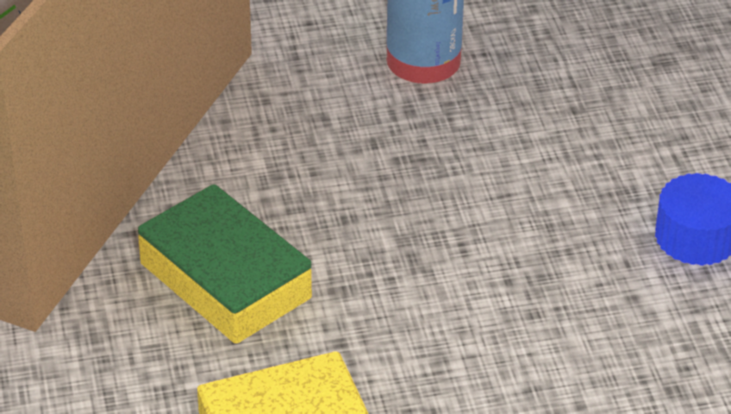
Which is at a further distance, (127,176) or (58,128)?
(127,176)

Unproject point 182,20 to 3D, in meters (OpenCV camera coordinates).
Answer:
(-0.118, -0.121, 1.456)

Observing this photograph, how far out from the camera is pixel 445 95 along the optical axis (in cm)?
155.5

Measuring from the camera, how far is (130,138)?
4.704 feet

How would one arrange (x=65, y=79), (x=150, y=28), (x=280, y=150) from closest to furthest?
(x=65, y=79)
(x=150, y=28)
(x=280, y=150)

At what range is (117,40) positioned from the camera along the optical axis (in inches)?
54.07

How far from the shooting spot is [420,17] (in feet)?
5.004

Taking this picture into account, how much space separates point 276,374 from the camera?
4.329 feet

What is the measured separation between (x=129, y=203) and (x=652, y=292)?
34.1 centimetres

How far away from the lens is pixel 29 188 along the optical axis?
132.0 centimetres

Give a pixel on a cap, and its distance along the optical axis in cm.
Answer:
[695, 219], 142.0 cm

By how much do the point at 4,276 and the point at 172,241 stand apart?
10.7cm

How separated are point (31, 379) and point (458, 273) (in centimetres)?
27.6

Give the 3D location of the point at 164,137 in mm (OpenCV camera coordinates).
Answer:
(-133, -46, 1484)

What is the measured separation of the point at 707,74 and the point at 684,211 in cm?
18.1

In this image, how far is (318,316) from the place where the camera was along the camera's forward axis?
54.98 inches

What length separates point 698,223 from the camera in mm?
1417

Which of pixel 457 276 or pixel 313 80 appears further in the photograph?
pixel 313 80
